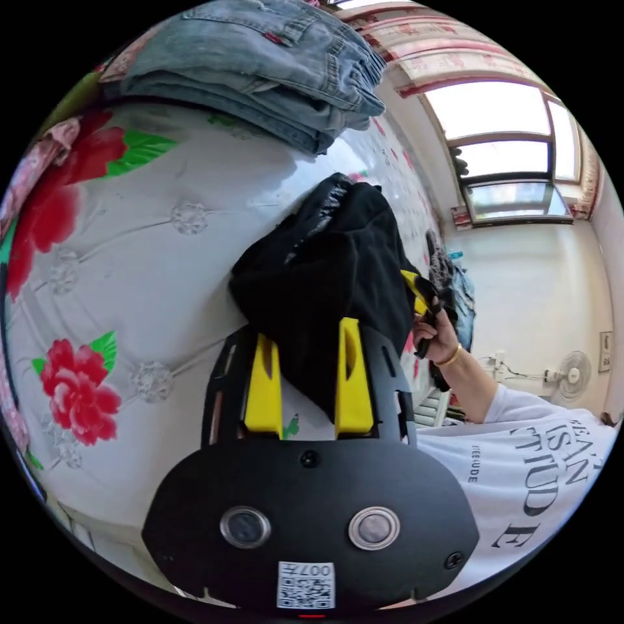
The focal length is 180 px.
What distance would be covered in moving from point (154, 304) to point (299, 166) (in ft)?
0.90

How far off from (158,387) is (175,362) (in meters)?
0.03

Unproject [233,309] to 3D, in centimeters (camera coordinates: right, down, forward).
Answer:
(-7.7, -0.8, 16.3)

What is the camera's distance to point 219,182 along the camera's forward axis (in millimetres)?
144

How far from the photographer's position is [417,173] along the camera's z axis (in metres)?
1.23

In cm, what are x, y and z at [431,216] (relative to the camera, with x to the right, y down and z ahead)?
(109.0, -94.6, 134.5)

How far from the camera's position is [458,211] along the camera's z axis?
1590mm

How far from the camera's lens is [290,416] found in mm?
205

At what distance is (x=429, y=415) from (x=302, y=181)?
2.60 m

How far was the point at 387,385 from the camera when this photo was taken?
0.251 ft

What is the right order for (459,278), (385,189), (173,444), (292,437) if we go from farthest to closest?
1. (459,278)
2. (385,189)
3. (292,437)
4. (173,444)

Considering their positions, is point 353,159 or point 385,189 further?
point 385,189

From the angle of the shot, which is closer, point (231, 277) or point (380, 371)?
point (380, 371)

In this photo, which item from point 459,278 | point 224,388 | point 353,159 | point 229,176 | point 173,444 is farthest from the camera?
point 459,278

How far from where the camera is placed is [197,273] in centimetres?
13.9

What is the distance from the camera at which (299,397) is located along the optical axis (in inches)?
8.57

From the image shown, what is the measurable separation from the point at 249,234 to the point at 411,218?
83.8 cm

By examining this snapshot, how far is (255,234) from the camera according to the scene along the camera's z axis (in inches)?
7.06

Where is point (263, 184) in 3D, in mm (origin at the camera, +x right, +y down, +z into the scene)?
(-62, -162, 183)

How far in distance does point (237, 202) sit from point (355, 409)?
8.25 inches

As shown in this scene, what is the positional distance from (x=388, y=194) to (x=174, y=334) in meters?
0.69

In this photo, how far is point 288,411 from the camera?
203 millimetres

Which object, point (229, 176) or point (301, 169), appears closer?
point (229, 176)
